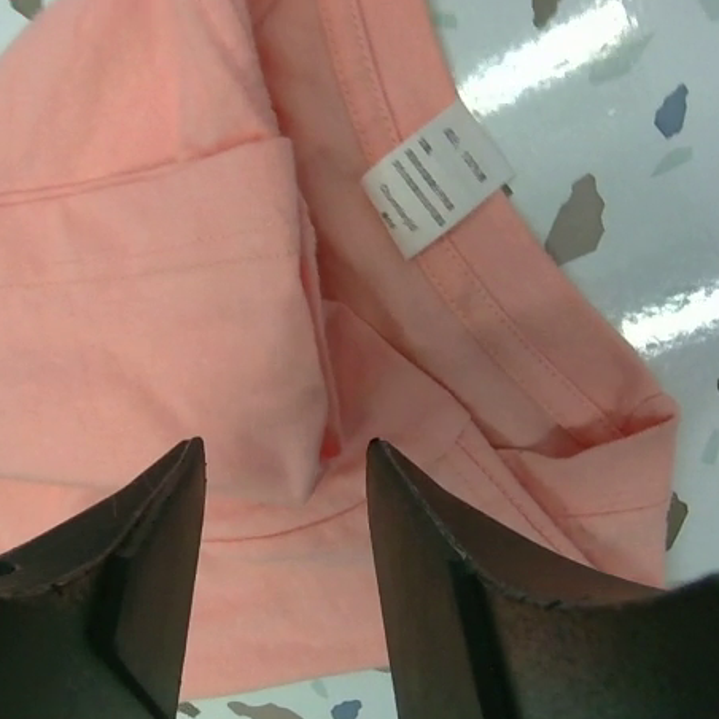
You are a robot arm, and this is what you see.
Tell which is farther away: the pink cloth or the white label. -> the pink cloth
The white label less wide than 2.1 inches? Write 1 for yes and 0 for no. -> 1
